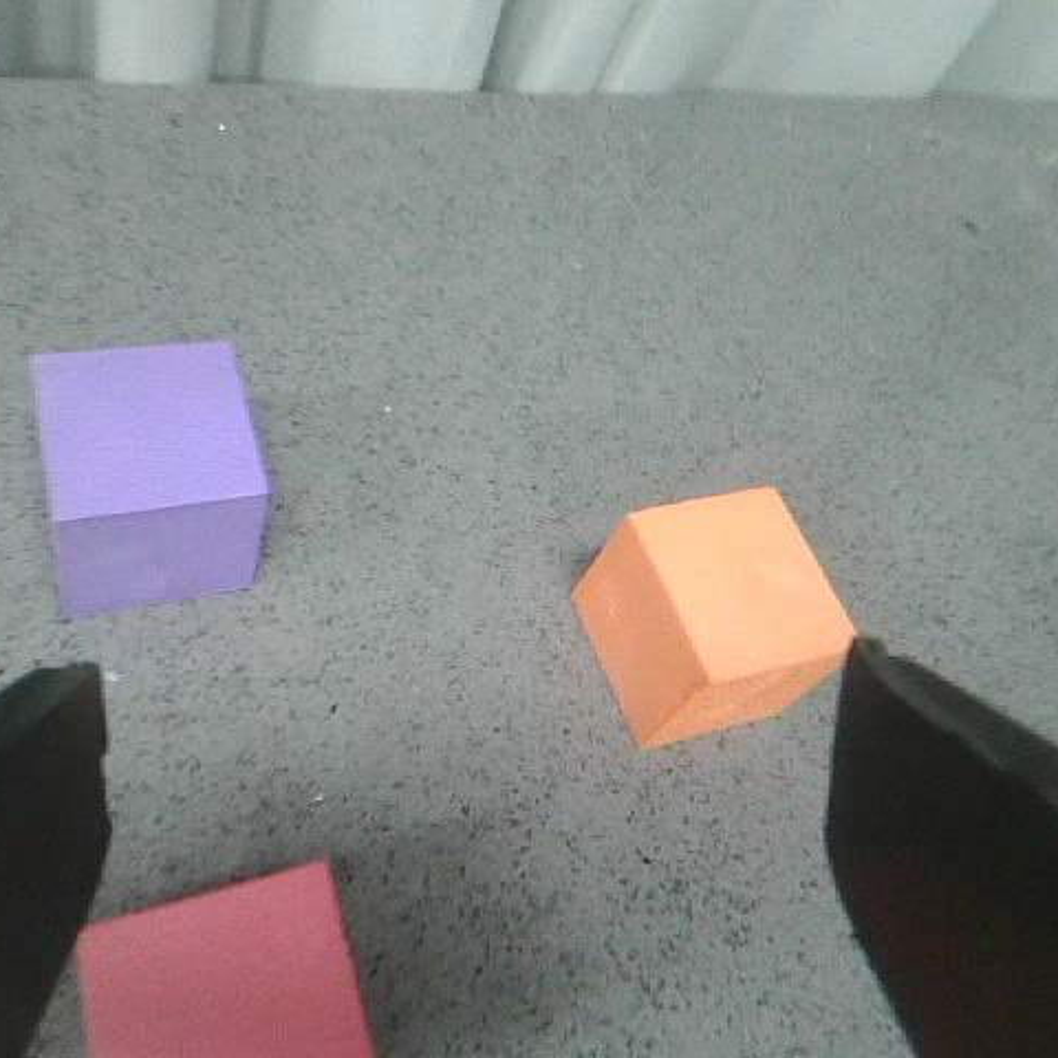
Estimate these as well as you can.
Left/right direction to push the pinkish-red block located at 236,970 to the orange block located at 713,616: right.
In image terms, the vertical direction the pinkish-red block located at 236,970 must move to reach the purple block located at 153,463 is up.
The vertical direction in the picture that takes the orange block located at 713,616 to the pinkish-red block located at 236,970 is down.
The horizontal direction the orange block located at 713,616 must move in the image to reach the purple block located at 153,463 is left.
